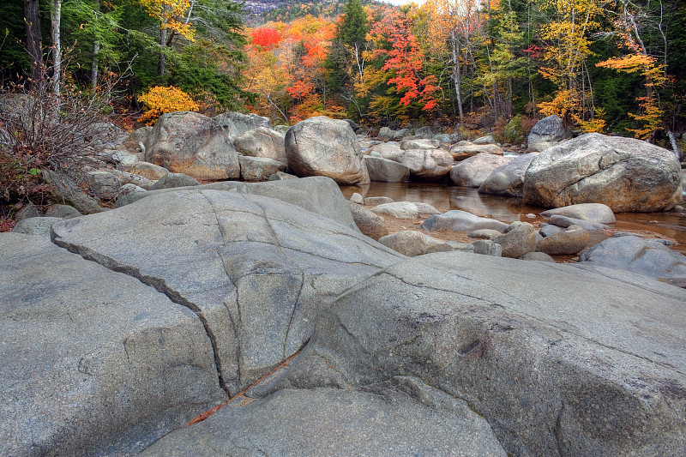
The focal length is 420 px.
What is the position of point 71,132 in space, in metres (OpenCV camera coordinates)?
(-3.50, -1.24, 5.36)

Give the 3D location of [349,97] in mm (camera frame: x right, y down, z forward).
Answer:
(580, -11824, 37469)

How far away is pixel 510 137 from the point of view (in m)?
23.1

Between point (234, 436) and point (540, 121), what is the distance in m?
22.7

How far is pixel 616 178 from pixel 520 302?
9.19 metres

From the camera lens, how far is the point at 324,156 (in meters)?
12.5

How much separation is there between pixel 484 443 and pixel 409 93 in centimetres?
3046

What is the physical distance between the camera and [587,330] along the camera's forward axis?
5.93ft

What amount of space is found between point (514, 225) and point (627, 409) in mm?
6350

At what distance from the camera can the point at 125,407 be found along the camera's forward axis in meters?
1.75

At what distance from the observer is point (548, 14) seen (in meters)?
23.9

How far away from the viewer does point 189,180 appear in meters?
6.59

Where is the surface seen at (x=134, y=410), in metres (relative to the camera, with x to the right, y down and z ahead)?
(-0.89, 0.77, 1.77)

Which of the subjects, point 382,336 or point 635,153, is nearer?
point 382,336

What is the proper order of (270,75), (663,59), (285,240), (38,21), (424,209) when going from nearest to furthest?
(285,240)
(424,209)
(38,21)
(663,59)
(270,75)

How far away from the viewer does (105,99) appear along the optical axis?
607cm

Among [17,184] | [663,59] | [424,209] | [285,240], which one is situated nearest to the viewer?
[285,240]

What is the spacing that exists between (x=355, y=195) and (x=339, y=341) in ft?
26.9

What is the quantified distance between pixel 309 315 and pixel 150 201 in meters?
1.95

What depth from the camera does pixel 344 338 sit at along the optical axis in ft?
6.77

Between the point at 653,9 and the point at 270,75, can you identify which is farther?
the point at 270,75

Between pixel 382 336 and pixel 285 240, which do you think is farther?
pixel 285 240

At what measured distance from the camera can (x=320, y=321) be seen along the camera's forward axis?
2285 mm
